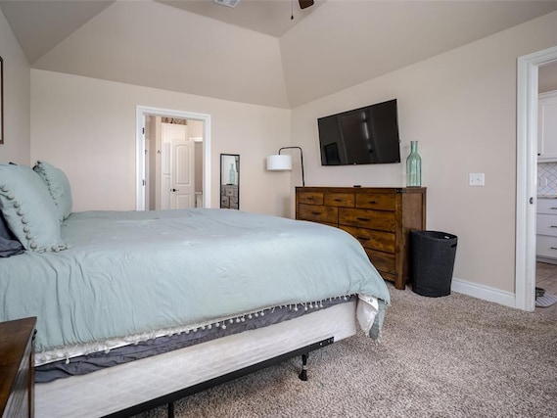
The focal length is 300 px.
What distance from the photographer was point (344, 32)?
3.44 metres

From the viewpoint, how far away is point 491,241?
112 inches

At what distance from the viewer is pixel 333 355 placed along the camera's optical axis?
184 cm

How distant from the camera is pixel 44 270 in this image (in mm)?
966

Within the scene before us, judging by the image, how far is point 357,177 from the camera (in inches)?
162

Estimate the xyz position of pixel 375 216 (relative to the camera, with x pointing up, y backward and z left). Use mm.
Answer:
(-83, -3267, -1019)

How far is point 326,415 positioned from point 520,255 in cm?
227

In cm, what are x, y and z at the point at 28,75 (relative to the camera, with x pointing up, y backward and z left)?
(146, -322, 274)

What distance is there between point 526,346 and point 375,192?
5.61ft

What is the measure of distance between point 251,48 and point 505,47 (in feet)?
8.84

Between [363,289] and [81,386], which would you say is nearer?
[81,386]

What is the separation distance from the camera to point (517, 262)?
265 cm

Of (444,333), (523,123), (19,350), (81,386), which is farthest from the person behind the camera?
(523,123)

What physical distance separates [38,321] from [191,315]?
1.59 feet

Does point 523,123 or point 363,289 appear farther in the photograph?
point 523,123

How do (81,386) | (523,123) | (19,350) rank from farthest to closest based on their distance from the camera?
(523,123) → (81,386) → (19,350)

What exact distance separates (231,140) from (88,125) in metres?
1.92

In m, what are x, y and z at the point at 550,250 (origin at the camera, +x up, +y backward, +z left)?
(-0.55, -4.26, -3.65)

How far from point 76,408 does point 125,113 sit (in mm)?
3646

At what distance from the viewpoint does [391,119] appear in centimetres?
350

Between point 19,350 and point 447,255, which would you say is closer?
point 19,350

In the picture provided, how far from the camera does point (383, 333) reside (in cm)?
213

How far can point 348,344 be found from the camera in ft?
6.51
